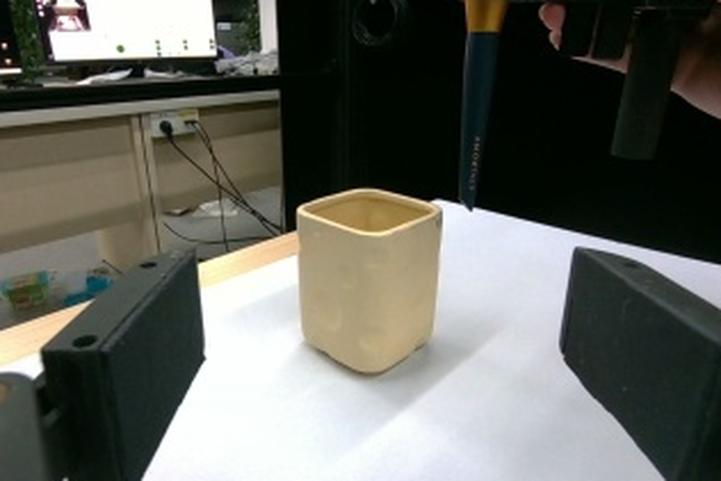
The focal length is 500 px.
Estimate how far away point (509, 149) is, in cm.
119.9
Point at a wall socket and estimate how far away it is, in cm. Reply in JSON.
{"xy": [179, 117], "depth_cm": 152.8}
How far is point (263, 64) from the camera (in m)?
1.826
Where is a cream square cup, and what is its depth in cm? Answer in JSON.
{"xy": [393, 281], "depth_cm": 31.1}
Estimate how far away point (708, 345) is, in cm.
6.8
